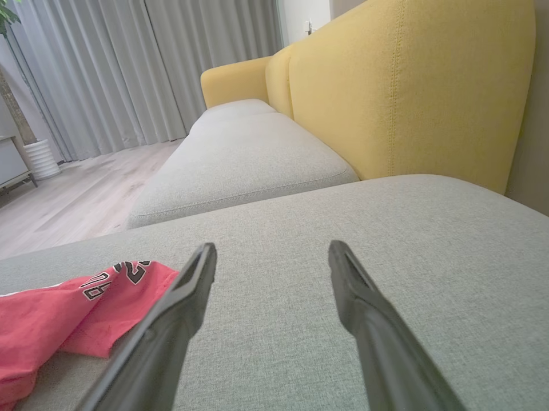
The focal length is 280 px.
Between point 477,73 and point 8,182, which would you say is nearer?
point 477,73

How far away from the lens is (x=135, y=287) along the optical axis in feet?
0.79

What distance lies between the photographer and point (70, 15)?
10.021 ft

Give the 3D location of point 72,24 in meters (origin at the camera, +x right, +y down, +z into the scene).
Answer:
(-2.198, -1.984, 3.090)

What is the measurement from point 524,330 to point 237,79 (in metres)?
2.85

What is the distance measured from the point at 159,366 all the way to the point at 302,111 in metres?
1.35

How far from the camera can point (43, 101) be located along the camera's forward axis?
3.30 m

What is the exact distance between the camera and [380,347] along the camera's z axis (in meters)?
0.07

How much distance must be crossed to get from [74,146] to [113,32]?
1451mm

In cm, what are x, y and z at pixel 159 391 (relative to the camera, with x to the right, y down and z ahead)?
(-2.6, 4.1, 5.9)

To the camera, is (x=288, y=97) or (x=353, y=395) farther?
(x=288, y=97)

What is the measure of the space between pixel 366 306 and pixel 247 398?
0.14m

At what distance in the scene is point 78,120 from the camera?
3449mm

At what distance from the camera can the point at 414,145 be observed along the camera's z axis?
0.58 m

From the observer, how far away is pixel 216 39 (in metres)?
3.37

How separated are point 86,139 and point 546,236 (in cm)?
430.2

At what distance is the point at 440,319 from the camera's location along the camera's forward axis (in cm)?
20.6

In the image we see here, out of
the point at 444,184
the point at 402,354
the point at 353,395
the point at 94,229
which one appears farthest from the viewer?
the point at 94,229

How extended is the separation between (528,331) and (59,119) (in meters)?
4.42

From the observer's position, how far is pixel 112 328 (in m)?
0.21

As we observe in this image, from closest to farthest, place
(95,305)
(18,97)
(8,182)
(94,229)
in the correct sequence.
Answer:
(95,305) < (94,229) < (8,182) < (18,97)

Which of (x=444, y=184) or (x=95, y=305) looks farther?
(x=444, y=184)

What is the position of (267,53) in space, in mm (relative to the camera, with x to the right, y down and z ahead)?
(-87, -1806, 3486)
